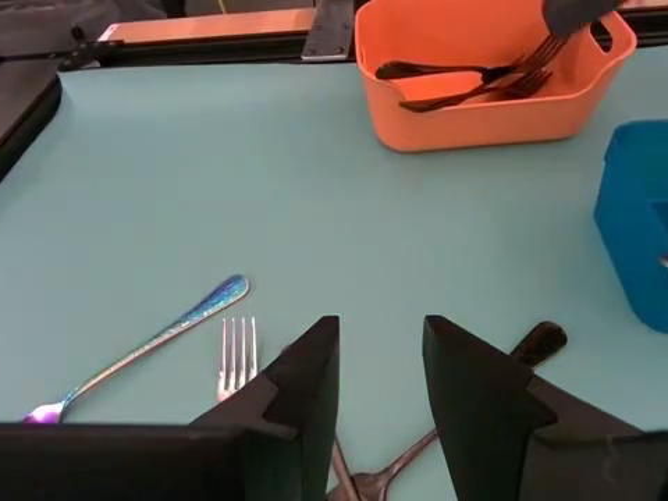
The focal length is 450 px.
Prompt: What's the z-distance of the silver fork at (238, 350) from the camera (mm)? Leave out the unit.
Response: 289

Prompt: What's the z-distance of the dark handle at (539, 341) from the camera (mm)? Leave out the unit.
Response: 266

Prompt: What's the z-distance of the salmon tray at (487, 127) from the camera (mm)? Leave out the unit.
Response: 356

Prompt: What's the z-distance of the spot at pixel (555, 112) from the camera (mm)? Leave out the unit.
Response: 342

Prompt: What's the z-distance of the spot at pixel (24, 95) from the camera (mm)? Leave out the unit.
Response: 2275

